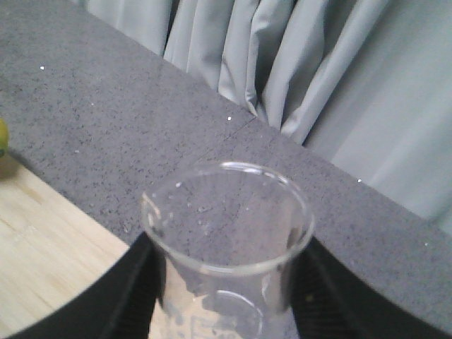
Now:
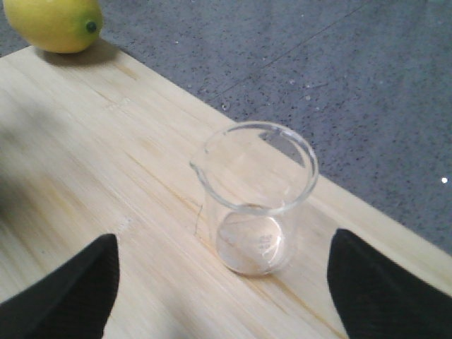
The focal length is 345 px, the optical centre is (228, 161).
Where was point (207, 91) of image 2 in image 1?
[110, 211]
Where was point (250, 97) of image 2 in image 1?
hidden
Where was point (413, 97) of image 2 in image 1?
hidden
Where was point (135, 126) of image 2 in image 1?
[42, 261]
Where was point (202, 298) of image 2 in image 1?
out of view
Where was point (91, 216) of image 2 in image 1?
out of view
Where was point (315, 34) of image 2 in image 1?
[201, 156]
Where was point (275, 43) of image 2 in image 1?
[169, 162]
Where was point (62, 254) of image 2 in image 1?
out of view
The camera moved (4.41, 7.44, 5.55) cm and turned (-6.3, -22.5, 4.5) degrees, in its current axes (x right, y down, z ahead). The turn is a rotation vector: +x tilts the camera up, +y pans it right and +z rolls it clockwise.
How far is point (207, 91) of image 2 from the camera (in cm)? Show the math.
Same point in image 1: (110, 211)
Lens distortion: small
Without the rotation = (110, 211) rotated by (6.3, 22.5, -4.5) degrees = (253, 174)
Parallax in y = 174 - 91 = 83 px
Pixels from centre = 174 - 161 = 13 px
Depth = (focal length × move down - pixels from centre × move ahead) / parallax = (345 × 7.44 - 13 × 5.55) / 83 = (2566.8 - 72.15) / 83 = 2494.65 / 83 = 30.1 cm
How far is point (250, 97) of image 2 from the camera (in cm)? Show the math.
Same point in image 1: hidden, so can't triangulate
Depth by eye ≈ 29.7 cm
